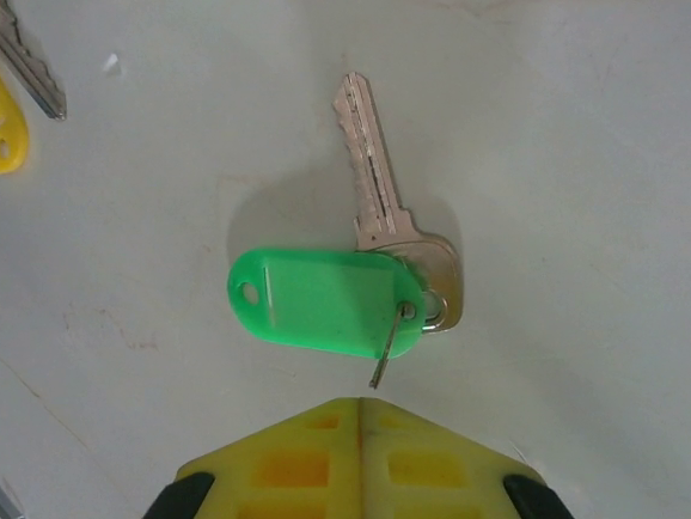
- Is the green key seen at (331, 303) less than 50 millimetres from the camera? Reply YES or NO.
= NO
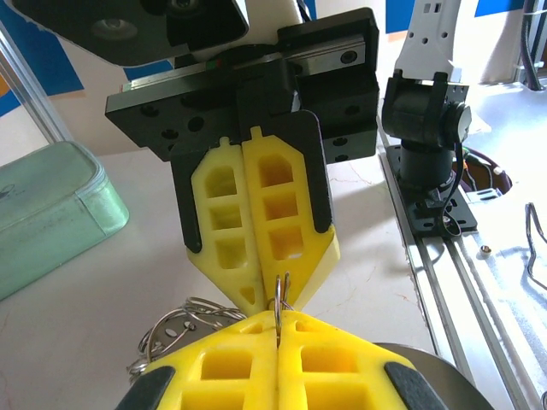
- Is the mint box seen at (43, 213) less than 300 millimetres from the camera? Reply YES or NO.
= NO
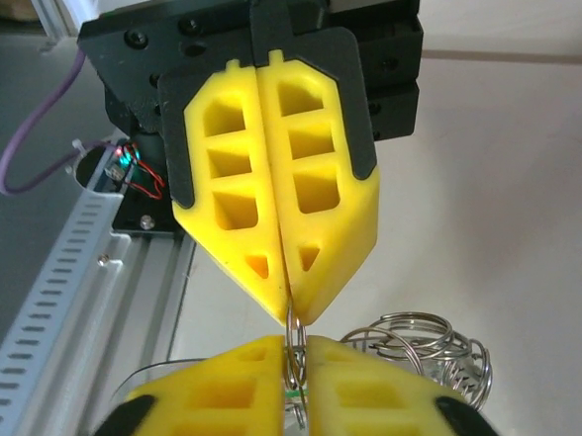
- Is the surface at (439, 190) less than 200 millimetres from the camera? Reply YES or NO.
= NO
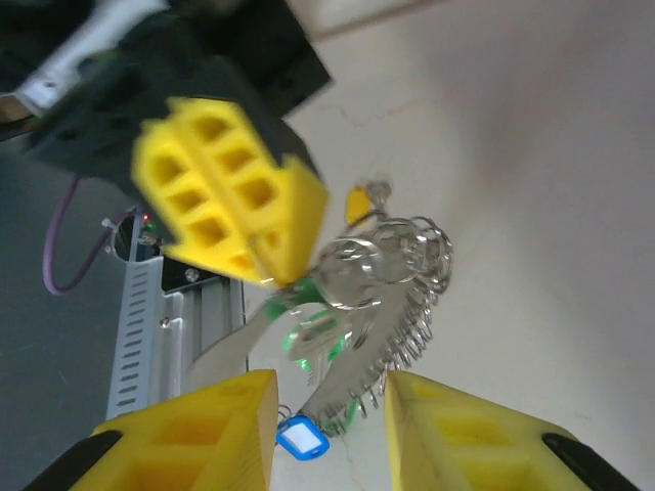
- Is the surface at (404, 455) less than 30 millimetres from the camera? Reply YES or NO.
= NO
